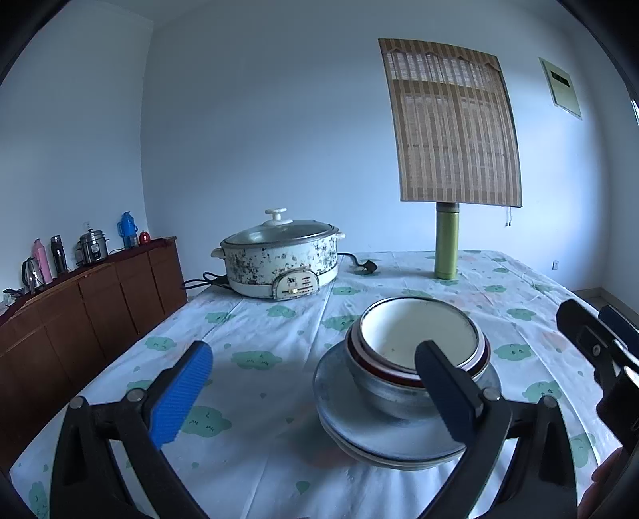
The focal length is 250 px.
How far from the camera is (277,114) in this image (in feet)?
5.54

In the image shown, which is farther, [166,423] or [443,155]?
[443,155]

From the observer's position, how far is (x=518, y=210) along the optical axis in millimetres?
1514

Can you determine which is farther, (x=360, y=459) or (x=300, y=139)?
(x=300, y=139)

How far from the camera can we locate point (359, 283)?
55.3cm

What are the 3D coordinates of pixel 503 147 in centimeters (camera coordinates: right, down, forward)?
(162.4, -106.9, 139.1)

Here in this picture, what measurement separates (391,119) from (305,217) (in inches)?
42.15

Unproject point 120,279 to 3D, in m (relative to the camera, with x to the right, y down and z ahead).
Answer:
(-1.555, 0.052, 1.526)

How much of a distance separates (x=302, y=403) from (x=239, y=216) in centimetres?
201.7

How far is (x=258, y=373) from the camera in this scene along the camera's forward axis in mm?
288

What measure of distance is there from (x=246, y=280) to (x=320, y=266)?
0.16 m

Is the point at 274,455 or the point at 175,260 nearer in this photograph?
the point at 274,455

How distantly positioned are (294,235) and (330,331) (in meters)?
0.22

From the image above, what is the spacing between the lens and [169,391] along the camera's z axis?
69mm

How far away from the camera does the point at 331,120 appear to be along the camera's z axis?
64.32 inches

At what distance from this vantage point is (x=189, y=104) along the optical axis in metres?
1.76

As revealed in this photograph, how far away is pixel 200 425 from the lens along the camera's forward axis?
20.0 centimetres
